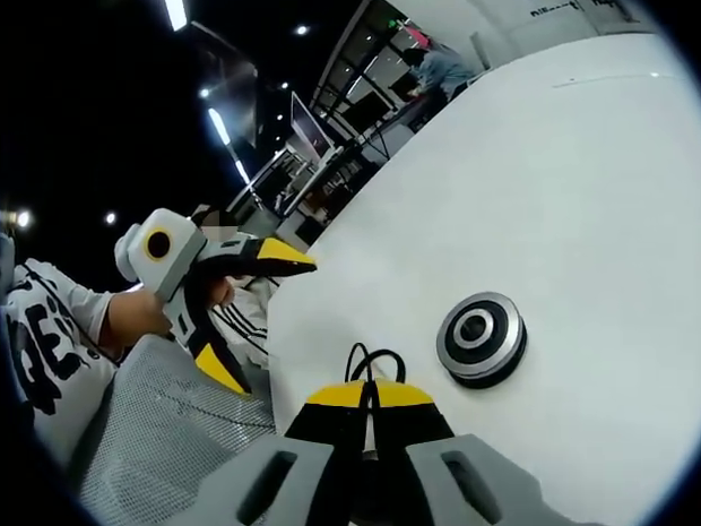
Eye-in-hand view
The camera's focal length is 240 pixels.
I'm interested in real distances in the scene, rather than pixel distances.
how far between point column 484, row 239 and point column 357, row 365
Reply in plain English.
Estimated: 5.0 inches.
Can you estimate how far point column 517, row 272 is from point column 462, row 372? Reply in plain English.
Roughly 2.6 inches in a straight line.
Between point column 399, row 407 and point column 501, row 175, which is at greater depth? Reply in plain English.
It would be point column 501, row 175.
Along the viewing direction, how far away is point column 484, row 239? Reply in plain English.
The depth is 5.8 inches.
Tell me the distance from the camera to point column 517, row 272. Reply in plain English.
The camera is 4.3 inches from point column 517, row 272.
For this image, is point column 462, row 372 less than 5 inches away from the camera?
Yes
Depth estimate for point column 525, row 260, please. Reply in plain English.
I'd say 4.3 inches.
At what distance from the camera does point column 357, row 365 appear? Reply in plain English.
Roughly 6.3 inches.
